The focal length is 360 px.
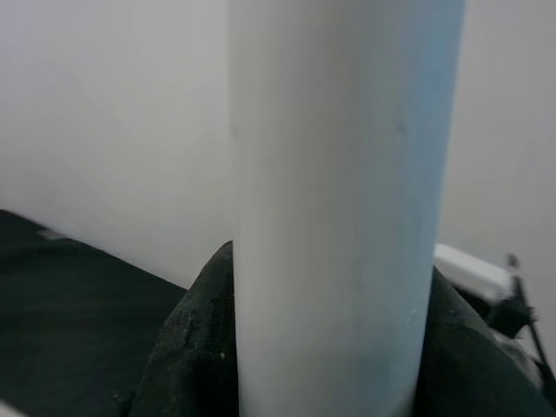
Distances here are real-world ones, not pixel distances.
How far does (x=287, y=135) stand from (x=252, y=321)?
0.107ft

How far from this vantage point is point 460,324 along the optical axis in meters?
0.065

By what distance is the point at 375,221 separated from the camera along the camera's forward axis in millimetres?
62

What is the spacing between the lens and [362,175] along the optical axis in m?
0.061

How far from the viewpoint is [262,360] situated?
61mm

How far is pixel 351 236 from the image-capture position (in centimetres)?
6.2

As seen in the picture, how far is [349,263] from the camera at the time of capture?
0.203 ft

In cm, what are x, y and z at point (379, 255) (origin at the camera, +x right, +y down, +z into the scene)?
(1.7, 0.9, 6.3)

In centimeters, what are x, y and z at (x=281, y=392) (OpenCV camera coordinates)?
(-0.1, 3.2, 6.0)

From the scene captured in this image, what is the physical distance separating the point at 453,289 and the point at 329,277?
1.19 inches

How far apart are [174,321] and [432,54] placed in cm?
6.6

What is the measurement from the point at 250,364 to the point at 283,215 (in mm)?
27

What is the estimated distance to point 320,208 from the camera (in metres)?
0.062

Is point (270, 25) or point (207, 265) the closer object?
point (270, 25)

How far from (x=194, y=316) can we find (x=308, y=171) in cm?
3.4

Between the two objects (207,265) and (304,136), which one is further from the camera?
(207,265)

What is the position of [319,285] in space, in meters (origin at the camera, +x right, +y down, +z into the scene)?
(0.006, 0.013, 0.061)

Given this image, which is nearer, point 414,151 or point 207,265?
point 414,151

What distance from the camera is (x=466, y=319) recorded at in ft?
0.216

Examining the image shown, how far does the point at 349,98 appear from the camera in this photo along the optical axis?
0.189 ft

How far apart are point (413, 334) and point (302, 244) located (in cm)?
2.7
